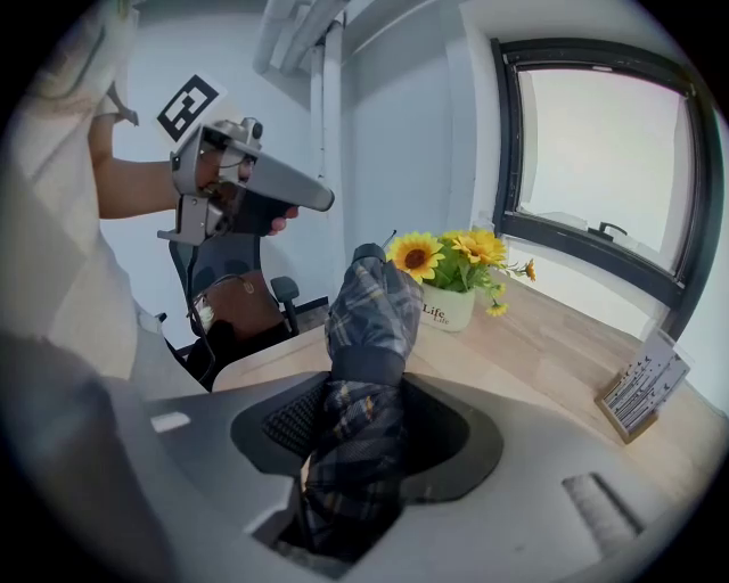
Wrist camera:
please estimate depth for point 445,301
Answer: Roughly 26.9 centimetres
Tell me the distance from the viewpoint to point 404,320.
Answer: Roughly 10.2 centimetres
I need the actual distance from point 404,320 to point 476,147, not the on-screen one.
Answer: Roughly 62.4 centimetres
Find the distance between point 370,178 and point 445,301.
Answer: Roughly 83.3 centimetres
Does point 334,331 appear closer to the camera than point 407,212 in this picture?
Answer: Yes
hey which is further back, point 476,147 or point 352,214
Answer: Point 352,214
